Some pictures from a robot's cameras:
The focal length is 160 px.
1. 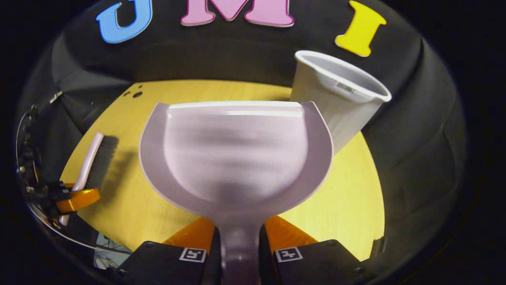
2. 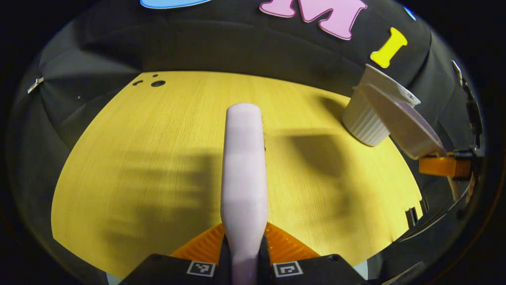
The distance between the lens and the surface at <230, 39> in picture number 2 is 49.0 centimetres.
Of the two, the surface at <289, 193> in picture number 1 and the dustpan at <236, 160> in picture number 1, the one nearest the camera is the surface at <289, 193> in picture number 1.
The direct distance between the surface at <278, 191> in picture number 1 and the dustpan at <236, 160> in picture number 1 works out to 5.9 centimetres.
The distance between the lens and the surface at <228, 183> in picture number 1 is 15.0 centimetres.
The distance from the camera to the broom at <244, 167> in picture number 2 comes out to 11.9 centimetres.
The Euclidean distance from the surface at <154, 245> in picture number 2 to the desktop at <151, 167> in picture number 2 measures 16.5 centimetres.
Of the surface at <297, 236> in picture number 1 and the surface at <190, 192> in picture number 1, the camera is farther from the surface at <190, 192> in picture number 1.
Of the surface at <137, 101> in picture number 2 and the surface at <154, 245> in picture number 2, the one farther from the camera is the surface at <137, 101> in picture number 2.
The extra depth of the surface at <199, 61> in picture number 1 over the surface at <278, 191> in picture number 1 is 16.9 centimetres.
